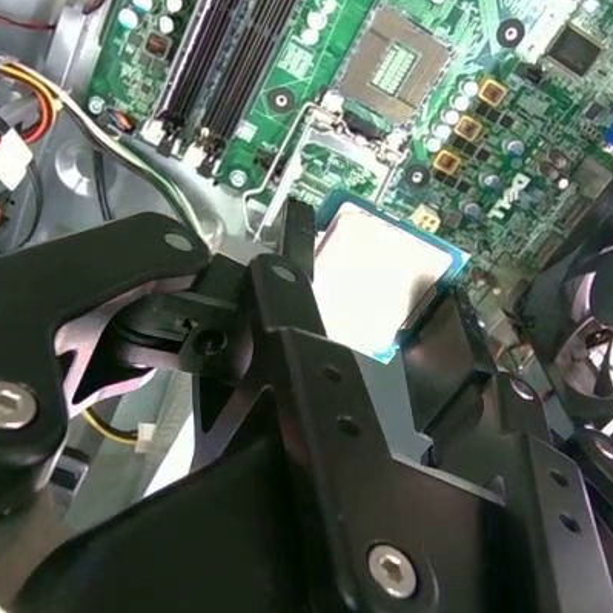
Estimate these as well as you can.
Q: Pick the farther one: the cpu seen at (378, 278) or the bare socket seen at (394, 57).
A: bare socket
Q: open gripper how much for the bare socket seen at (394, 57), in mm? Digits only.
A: 39
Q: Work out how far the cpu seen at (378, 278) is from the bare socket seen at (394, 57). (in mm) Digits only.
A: 162
